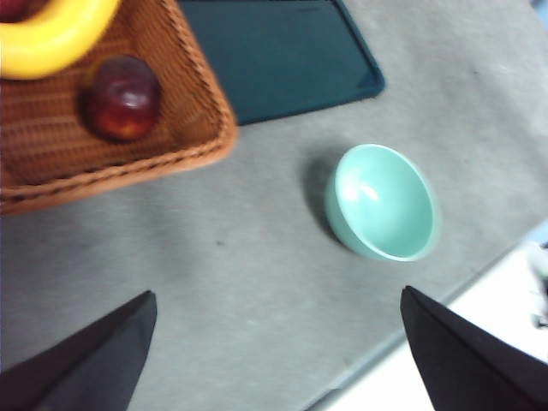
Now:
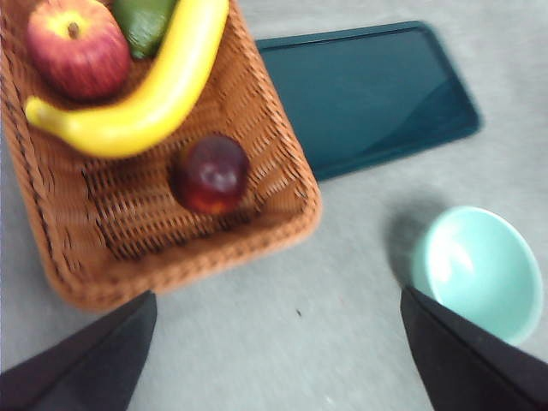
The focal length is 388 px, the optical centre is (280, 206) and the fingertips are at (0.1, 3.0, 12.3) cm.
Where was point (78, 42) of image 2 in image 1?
out of view
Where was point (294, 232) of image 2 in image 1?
[209, 152]
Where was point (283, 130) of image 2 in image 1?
[196, 59]
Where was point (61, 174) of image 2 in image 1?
out of view
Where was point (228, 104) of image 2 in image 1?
[139, 41]
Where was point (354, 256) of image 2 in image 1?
[273, 194]
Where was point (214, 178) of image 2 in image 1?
[124, 95]
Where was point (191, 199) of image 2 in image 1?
[99, 116]
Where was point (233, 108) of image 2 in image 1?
[144, 44]
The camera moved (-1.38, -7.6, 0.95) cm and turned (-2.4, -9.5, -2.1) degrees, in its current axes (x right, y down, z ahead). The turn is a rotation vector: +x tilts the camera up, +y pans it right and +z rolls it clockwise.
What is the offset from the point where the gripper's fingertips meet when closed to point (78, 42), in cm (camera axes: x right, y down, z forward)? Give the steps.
In image 1: out of view, so can't triangulate
Depth ~ 27.5 cm
Right of the camera ~ -14.2 cm
Down from the camera ~ -11.5 cm
Offset = (right, down, depth) - fingertips = (-14.2, -11.5, 27.5) - (0.1, 3.0, 12.3) = (-14.3, -14.5, 15.2) cm
Would closing now pinch that exact spot? no
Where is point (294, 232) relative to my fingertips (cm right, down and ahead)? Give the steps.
In image 1: (209, 152)
Lens distortion: small
With the camera's turn undone = (209, 152) rotated by (2.4, 9.5, 2.1) degrees = (276, 135)
Disparity in y = 135 - 232 = -97 px
Pixels from centre = 135 - 206 = -71 px
Depth = (focal length * move down - pixels from centre * move ahead) / disparity = (388 * (-7.6) - (-71) * 0.95) / (-97) = (-2948.8 - (-67.45)) / (-97) = -2881.35 / (-97) = 29.7 cm
Right of the camera = (x - centre x) * depth / focal length = (294 - 280) * 29.7 / 388 = 1.1 cm
Down from the camera = (y - centre y) * depth / focal length = (232 - 206) * 29.7 / 388 = 2.0 cm
Offset = (right, down, depth) - fingertips = (1.1, 2.0, 29.7) - (0.1, 3.0, 12.3) = (1.0, -1.0, 17.4) cm
Would closing now pinch that exact spot? no
